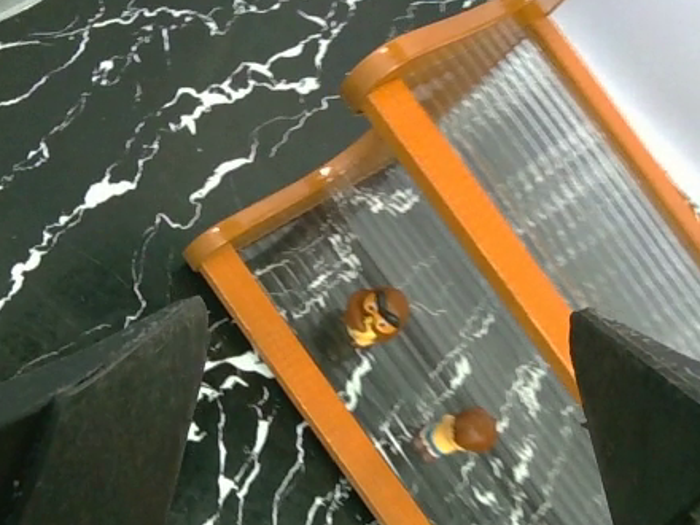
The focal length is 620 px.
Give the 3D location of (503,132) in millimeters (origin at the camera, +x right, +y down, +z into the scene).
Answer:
(71, -60, 281)

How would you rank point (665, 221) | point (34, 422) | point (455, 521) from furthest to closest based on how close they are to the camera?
point (455, 521), point (665, 221), point (34, 422)

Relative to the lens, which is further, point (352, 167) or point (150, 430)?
point (352, 167)

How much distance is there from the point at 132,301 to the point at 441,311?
19.3 cm

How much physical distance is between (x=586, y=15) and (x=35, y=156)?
1.594ft

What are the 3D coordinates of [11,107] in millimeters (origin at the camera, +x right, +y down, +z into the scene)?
(-181, -84, 343)

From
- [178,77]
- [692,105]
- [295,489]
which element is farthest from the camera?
[692,105]

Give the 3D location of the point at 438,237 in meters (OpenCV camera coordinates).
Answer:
(0.063, -0.018, 0.437)

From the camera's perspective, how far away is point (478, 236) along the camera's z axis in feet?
0.793

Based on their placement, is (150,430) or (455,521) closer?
(150,430)

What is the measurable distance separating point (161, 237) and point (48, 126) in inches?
3.37

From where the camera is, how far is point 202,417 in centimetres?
32.8

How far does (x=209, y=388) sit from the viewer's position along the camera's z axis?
0.334 metres

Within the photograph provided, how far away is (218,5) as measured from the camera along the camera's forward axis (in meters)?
0.429

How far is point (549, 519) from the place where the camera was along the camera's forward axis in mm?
392

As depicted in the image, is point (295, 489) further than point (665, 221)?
Yes

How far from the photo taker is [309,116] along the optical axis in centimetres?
42.9

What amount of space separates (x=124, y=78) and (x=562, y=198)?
10.44 inches

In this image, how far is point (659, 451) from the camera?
0.324ft

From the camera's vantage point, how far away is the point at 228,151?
1.281 ft

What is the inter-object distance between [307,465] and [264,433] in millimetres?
29

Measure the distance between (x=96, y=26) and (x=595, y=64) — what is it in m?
0.453

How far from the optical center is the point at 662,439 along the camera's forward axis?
0.097 m
